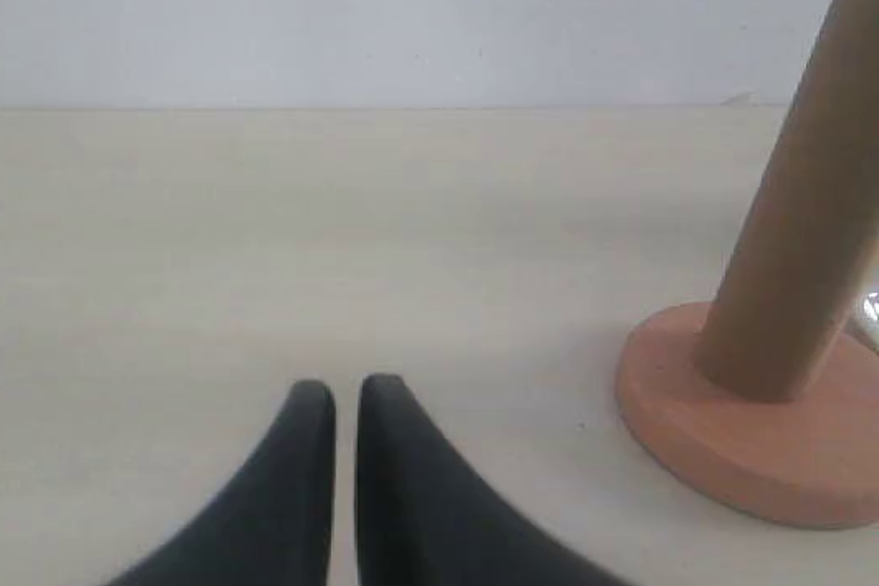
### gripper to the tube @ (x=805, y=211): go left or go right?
That's right.

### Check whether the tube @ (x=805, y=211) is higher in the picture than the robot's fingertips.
Yes.

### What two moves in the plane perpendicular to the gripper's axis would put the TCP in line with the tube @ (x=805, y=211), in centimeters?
You'd move 17.1 centimeters to the right and 2.1 centimeters down.

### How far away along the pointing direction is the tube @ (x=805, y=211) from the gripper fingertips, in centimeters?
Approximately 19.5 centimeters.

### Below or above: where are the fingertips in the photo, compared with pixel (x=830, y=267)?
The fingertips appear below pixel (x=830, y=267) in the photo.

